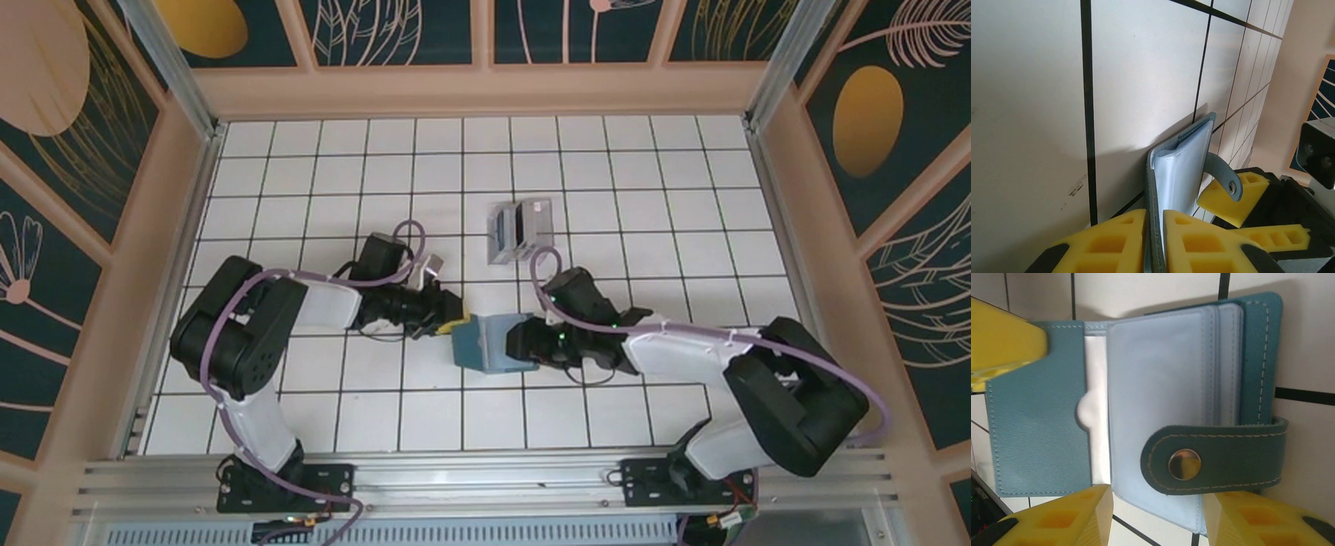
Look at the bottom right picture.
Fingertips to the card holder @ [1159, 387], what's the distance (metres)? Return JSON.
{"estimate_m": 0.045}

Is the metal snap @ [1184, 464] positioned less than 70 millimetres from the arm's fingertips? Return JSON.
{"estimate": true}

